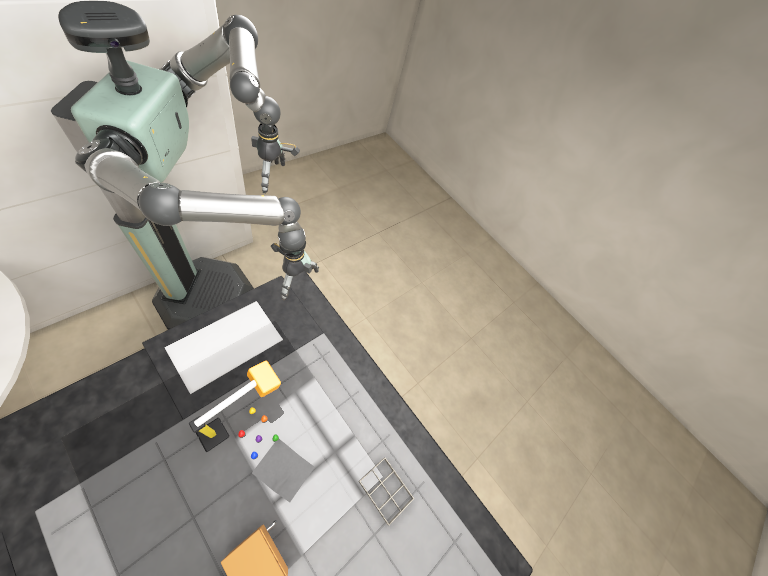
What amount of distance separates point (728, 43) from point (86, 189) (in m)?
3.143

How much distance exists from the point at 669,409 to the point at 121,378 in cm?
367.0

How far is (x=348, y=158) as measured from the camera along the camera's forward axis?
3323 mm

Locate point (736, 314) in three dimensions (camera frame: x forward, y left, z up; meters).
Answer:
(2.067, -2.216, -0.167)

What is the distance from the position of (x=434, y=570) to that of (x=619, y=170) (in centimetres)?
248.2

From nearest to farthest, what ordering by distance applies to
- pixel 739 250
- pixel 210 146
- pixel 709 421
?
pixel 210 146 < pixel 739 250 < pixel 709 421

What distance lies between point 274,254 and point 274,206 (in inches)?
71.25

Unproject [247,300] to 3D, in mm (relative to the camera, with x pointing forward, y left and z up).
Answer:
(1525, 633, -58)

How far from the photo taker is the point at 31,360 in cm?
184.0

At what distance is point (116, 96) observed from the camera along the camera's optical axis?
3.178ft

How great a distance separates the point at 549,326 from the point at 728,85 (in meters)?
1.821

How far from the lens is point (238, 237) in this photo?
2.409 metres

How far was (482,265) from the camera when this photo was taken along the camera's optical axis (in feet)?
9.886

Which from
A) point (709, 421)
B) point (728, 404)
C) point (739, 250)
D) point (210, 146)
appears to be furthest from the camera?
point (709, 421)

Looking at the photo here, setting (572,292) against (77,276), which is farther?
(572,292)

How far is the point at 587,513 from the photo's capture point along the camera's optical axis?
2128 millimetres

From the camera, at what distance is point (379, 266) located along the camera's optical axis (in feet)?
8.968

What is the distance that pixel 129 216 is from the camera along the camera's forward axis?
1348 millimetres

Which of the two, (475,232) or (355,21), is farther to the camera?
(475,232)

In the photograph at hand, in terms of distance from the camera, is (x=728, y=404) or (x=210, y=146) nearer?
(x=210, y=146)

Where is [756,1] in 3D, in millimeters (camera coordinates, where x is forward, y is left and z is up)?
(1497, -1696, 1304)

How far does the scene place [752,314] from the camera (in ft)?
6.588

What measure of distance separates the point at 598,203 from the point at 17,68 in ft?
10.013
